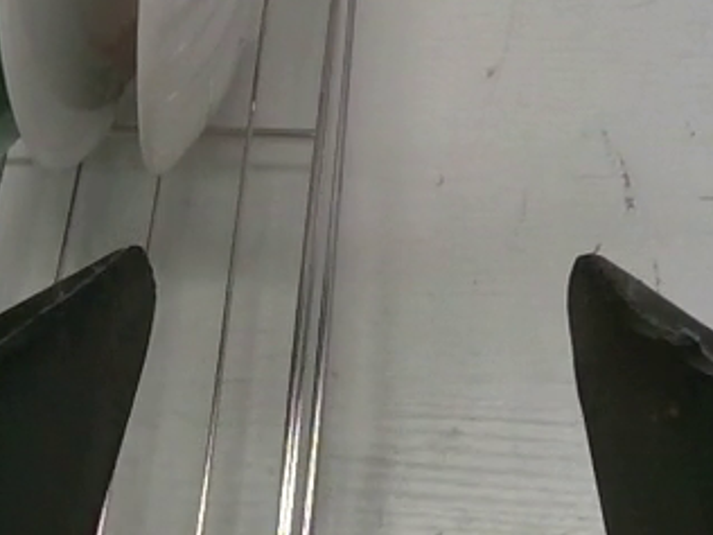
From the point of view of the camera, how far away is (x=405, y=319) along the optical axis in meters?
0.313

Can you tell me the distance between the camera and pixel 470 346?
1.008ft

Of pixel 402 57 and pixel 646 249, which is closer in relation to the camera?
pixel 646 249

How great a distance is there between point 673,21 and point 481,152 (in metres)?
0.098

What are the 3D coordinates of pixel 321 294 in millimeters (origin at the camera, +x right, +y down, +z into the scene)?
(-12, 9, 319)

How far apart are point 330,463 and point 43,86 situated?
15.1 centimetres

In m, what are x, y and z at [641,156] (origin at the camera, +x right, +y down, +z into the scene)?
(0.107, -0.041, 0.324)

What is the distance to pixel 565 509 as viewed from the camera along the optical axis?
287 mm

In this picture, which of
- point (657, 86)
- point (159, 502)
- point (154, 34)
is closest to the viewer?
point (154, 34)

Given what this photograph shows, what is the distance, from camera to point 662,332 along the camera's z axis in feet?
0.352

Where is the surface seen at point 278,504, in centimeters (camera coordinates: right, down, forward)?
(-2.5, 7.6, 29.6)

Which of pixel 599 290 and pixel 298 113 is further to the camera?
pixel 298 113

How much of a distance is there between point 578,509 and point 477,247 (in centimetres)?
9.4

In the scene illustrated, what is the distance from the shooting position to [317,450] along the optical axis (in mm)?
301

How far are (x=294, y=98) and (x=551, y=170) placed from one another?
0.343 ft

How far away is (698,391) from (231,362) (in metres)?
0.237

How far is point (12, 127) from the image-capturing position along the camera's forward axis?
25.9 centimetres

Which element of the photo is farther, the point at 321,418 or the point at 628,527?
the point at 321,418

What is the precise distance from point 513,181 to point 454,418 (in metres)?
0.090

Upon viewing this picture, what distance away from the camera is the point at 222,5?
239mm

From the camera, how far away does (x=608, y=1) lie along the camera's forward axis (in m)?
0.348

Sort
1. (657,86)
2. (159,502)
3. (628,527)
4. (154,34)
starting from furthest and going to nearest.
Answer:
(657,86), (159,502), (154,34), (628,527)

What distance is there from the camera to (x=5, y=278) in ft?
1.093
